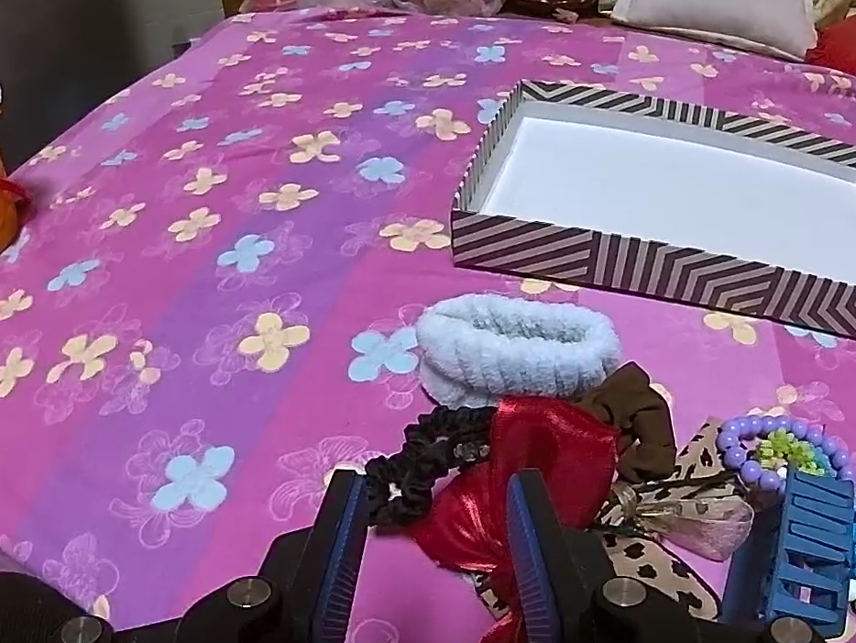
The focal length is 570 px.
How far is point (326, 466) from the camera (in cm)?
23.7
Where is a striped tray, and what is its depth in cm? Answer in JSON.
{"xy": [486, 239], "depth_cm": 30.7}
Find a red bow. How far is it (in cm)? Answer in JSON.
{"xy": [542, 435], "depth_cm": 17.5}
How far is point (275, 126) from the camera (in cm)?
50.1
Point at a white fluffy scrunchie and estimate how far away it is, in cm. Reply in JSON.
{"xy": [486, 348], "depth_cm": 22.2}
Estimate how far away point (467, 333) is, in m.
0.227
